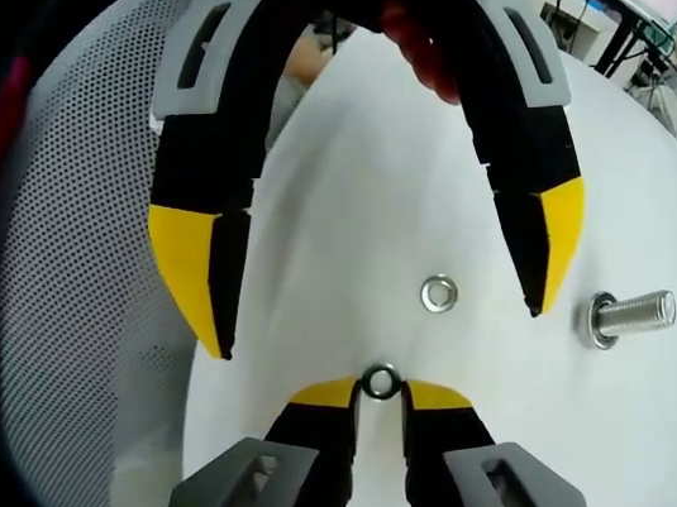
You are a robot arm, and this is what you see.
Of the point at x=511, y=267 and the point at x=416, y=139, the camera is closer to the point at x=511, y=267.
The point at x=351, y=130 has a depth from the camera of 0.169 m.
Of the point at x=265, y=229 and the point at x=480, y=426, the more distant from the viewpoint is the point at x=265, y=229.
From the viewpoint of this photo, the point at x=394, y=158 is 0.157 m away.
